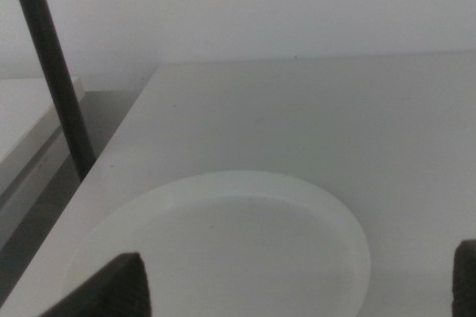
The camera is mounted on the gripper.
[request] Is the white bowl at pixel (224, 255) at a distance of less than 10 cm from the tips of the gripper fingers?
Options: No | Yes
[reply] No
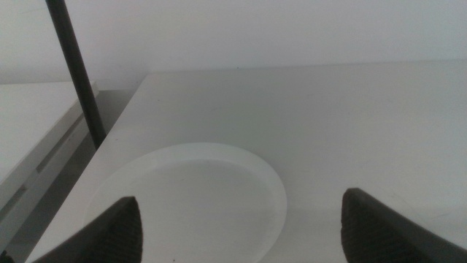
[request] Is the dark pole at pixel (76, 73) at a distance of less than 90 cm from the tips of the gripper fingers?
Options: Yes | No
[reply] Yes
